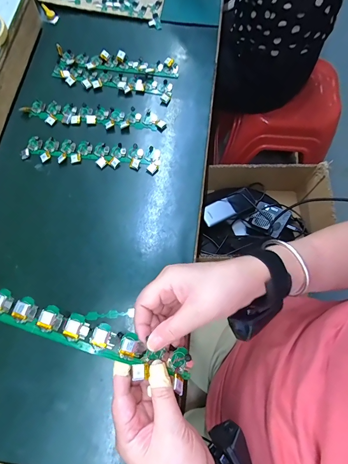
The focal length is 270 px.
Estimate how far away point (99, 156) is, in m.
0.434
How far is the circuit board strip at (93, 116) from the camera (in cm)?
46.0
